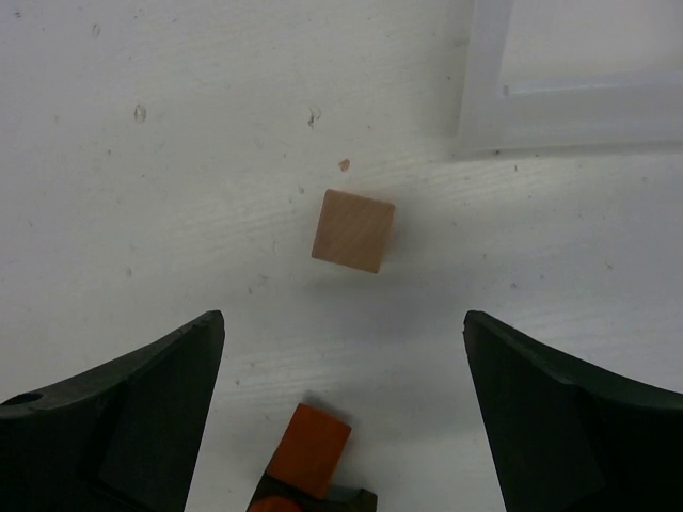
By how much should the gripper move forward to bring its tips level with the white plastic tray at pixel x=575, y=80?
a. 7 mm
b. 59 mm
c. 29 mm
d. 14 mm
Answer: b. 59 mm
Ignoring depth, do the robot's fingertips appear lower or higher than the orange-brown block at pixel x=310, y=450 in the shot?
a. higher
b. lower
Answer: a. higher
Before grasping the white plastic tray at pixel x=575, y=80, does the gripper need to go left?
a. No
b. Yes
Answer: a. No
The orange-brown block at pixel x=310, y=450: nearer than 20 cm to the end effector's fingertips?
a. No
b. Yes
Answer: b. Yes
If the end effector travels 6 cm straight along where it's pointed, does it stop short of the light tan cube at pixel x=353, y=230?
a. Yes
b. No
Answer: b. No
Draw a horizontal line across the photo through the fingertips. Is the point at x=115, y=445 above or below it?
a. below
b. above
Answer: a. below
